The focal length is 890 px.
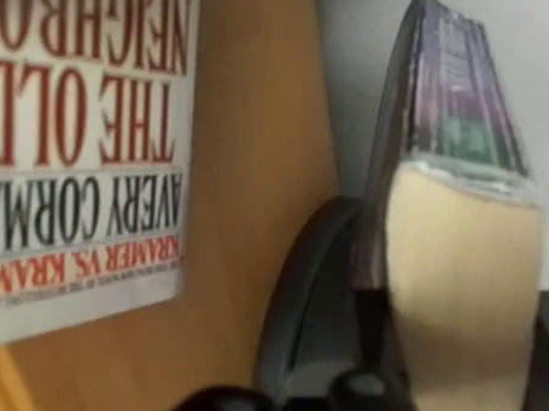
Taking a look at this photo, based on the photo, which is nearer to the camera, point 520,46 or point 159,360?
point 159,360

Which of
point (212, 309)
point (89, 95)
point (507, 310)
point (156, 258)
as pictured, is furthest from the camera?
point (212, 309)

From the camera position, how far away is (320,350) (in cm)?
35.3

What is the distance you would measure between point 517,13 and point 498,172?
0.792 feet

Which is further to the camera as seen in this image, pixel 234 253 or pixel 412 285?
pixel 234 253

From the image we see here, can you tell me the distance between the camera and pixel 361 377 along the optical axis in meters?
0.126

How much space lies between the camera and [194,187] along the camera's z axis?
11.57 inches

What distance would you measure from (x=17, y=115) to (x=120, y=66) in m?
0.038

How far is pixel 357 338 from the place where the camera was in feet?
0.473

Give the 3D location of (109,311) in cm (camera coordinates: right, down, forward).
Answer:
(-4.1, 2.7, 22.2)

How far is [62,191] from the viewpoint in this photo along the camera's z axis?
0.652ft

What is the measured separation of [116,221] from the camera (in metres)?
0.221

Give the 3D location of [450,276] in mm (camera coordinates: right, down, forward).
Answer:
(31, 13, 155)

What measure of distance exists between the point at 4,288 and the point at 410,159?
0.293 ft

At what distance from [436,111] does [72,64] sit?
0.080 metres

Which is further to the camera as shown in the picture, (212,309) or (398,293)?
(212,309)

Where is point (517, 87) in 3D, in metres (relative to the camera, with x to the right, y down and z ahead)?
(0.109, -0.053, 0.397)

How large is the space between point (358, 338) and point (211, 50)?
6.60 inches

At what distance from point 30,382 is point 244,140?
13.1 centimetres

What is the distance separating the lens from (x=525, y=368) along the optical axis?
0.157m

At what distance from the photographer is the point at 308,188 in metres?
0.388

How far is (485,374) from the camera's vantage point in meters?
0.158

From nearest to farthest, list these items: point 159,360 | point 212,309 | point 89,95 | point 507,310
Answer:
point 507,310, point 89,95, point 159,360, point 212,309
